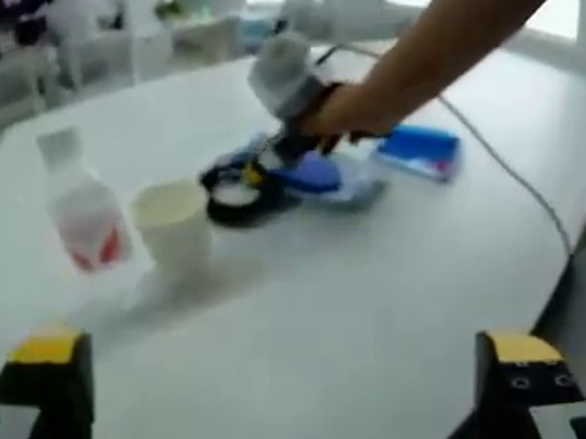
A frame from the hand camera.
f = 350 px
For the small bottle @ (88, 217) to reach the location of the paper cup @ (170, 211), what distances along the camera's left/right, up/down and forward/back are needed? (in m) 0.05 m to the right; 0.00 m up; 0.06 m forward
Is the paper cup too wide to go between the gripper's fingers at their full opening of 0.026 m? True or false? true
